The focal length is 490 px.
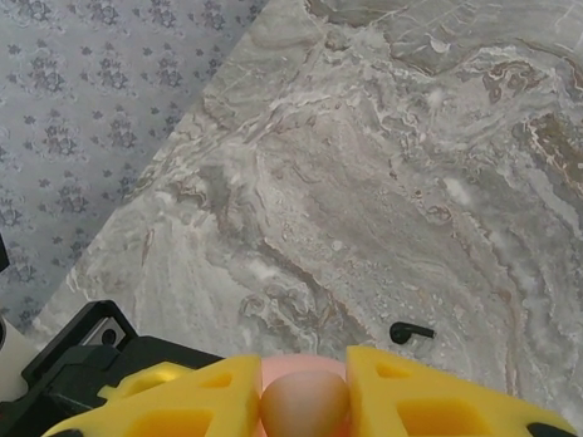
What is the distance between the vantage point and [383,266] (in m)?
0.406

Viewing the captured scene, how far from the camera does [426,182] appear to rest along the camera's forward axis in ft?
1.383

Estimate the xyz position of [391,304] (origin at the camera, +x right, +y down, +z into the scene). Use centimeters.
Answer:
(7.8, 6.7, 38.7)

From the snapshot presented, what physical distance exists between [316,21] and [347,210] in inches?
12.11

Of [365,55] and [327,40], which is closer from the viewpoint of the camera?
[365,55]

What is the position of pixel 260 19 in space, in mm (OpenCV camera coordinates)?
(-46, -296, 713)

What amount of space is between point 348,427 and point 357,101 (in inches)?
18.22

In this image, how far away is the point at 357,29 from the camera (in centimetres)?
57.5

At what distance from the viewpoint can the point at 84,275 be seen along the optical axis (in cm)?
63.4

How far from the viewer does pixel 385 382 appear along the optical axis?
0.078 metres

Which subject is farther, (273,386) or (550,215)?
(550,215)

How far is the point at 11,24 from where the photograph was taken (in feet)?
1.859

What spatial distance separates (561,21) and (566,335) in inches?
11.04

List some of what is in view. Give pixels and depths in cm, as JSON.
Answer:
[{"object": "pink earbud", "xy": [302, 399], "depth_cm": 8.5}]

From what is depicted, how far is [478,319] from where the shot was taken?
1.134ft

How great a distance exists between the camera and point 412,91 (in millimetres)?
481

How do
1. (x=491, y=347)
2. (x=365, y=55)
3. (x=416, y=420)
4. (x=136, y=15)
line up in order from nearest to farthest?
(x=416, y=420), (x=491, y=347), (x=365, y=55), (x=136, y=15)

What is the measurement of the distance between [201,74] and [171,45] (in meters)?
0.065
